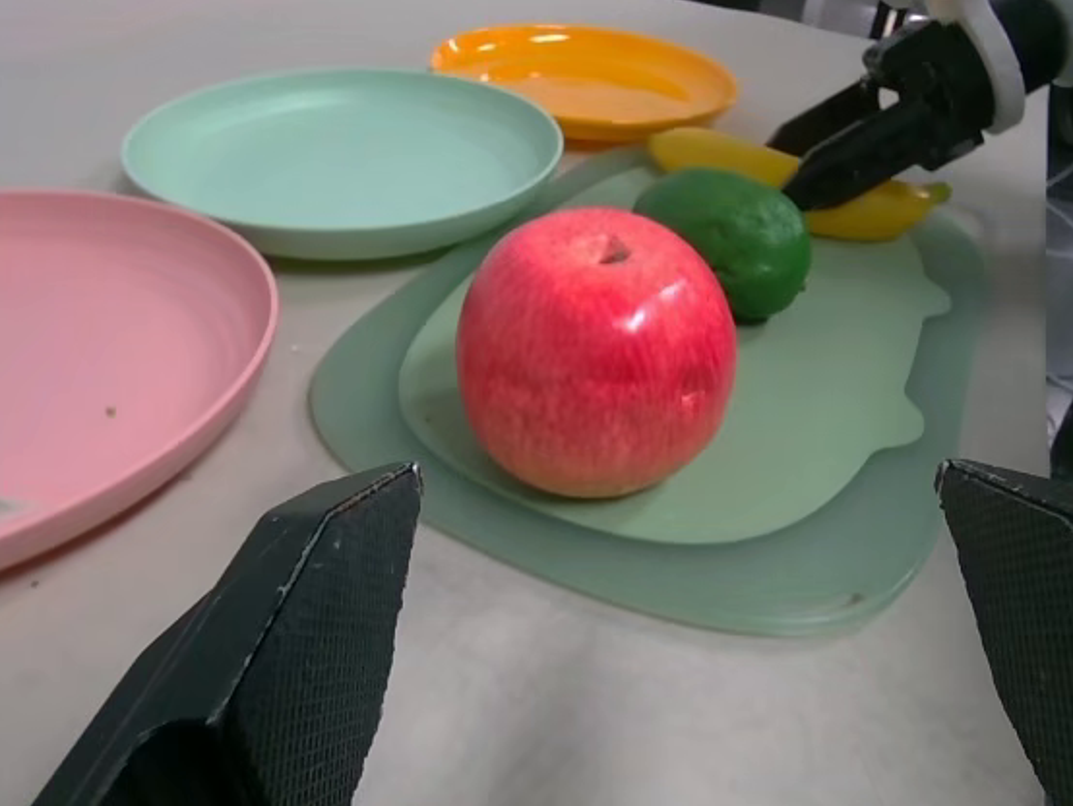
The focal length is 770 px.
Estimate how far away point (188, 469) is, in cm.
21.5
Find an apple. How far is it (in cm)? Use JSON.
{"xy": [597, 336], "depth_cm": 18.0}
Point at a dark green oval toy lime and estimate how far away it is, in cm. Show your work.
Position in the image: (748, 229)
Edges: (679, 171), (796, 293)
Apparent span = sqrt((796 - 679)**2 + (293 - 171)**2) = 169 px
Actual span ~ 6.3 cm
Depth = focal length * actual span / apparent span = 770 * 6.3 / 169 = 28.7 cm
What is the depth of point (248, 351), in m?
0.24
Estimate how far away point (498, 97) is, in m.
0.41
